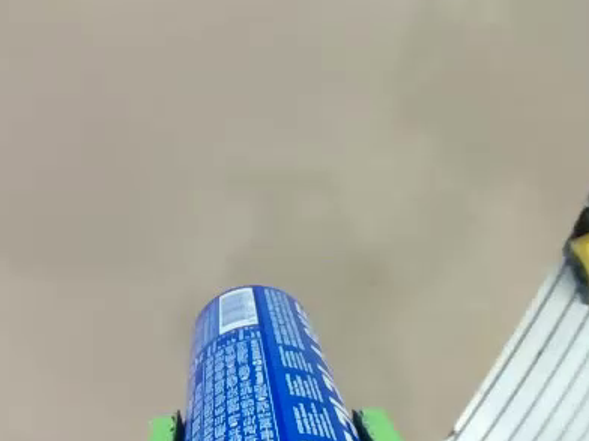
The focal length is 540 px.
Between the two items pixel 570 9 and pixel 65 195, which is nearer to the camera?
pixel 65 195

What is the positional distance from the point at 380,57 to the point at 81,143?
0.822 ft

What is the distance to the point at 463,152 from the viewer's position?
16.91 inches

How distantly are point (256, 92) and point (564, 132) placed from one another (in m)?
0.268

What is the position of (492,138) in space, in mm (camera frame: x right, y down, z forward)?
(165, -71, 432)

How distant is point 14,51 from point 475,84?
0.393m

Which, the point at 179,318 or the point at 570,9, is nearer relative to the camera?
the point at 179,318

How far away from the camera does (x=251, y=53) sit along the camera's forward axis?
0.425 metres

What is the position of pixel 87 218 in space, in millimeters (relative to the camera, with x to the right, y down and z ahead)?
(-161, -4, 405)

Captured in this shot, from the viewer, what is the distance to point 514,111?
1.430 ft

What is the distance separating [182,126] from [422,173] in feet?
0.632

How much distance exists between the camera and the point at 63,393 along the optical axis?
39.2 centimetres

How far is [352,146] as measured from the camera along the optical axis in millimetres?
423

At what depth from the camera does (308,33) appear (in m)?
0.430

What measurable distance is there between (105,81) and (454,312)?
0.337 metres

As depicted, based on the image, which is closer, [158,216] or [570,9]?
[158,216]

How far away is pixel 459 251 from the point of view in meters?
0.422

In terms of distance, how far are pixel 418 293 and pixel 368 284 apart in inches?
1.61

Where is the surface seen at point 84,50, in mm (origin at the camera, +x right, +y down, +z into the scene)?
(-171, -147, 417)

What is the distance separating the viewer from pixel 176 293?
40.5 centimetres

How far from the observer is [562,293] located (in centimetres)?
56.8
